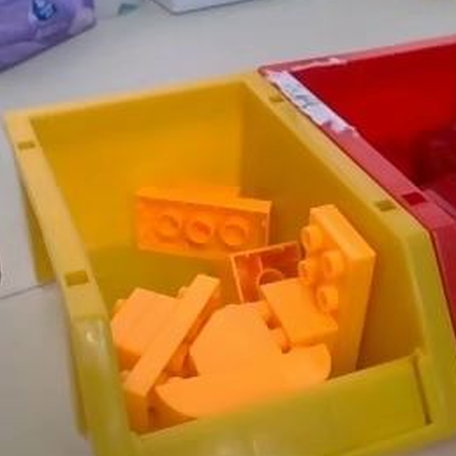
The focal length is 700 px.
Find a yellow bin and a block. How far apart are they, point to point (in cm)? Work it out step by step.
Yellow bin: at (229, 131), depth ≈ 32.2 cm
Block: at (178, 222), depth ≈ 31.6 cm
Difference across the image ≈ 4.8 cm
Depth difference = 32.2 - 31.6 = 0.6 cm
Straight-line distance = √(difference across the image² + depth difference²) = √(4.8² + 0.6²) = 4.8 cm
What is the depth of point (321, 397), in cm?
20.8
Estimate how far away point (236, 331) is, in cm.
24.5
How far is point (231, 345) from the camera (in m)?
0.239
